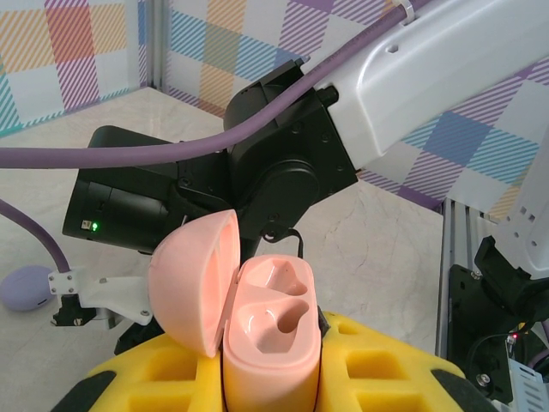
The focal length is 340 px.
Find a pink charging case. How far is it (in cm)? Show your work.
Position in the image: (262, 305)
Endpoints: (153, 311), (316, 311)
Size in pixels = 316 - 153 = 163 px
Actual size: about 3.6 cm
Distance from the camera = focal length * actual size / size in pixels = 340 * 3.6 / 163 = 7.5 cm
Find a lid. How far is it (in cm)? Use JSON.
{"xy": [195, 263], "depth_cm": 6.6}
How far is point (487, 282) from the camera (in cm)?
40.2
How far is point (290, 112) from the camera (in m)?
0.170
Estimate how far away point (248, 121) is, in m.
0.158
